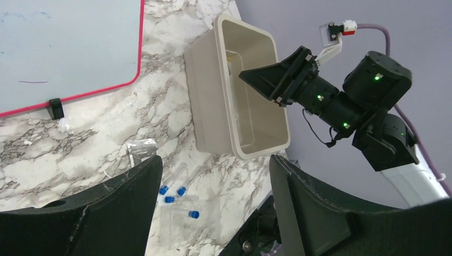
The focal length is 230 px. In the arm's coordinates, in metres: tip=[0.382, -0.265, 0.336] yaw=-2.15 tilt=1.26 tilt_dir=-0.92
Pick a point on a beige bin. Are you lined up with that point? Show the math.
Beige bin: at (237, 138)
Where the gripper would land, going straight down: (76, 177)
Offset right in the image ≈ 0.220 m
Offset up in the image ≈ 0.075 m
Image right, in the arm's axes = (cos(yaw), sin(yaw)) = (cos(-2.15), sin(-2.15)) = (-0.547, -0.837)
Image up, in the arm's axes = (-sin(yaw), cos(yaw)) = (0.837, -0.547)
Move = offset right · image right + offset up · image up = 0.220 · (-0.547, -0.837) + 0.075 · (0.837, -0.547) = (-0.058, -0.225) m
Target = tip + move = (0.382, -0.265) + (-0.058, -0.225) = (0.324, -0.490) m
Distance to move = √((-0.058)² + (-0.225)²) = 0.232 m
Lined up (within 0.02 m)? 0.232 ≥ 0.02, so no
